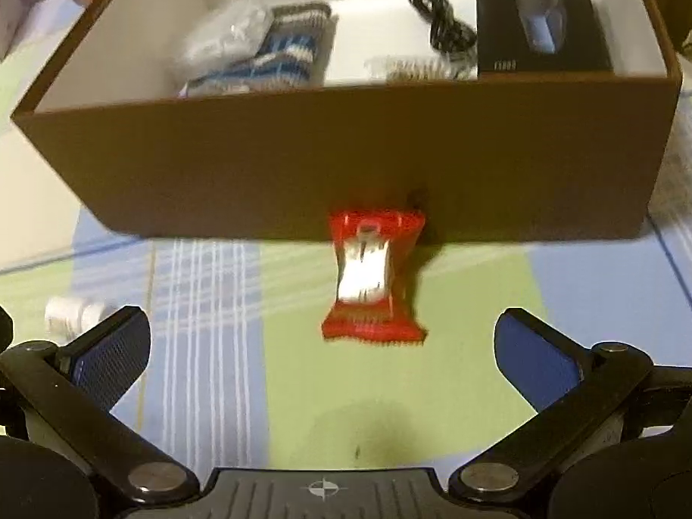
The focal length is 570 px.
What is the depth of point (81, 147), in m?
0.30
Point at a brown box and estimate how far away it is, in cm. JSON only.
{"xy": [544, 155], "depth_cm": 23.0}
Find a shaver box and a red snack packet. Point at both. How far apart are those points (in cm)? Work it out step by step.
Shaver box: at (536, 18), depth ≈ 32.6 cm
Red snack packet: at (372, 243), depth ≈ 27.8 cm
Offset across the image ≈ 17.1 cm
Depth offset = 32.6 − 27.8 = 4.8 cm
Distance = √(offset across the image² + depth offset²) = √(17.1² + 4.8²) = 17.8 cm
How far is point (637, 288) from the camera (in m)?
0.25
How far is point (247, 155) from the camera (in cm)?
27.2
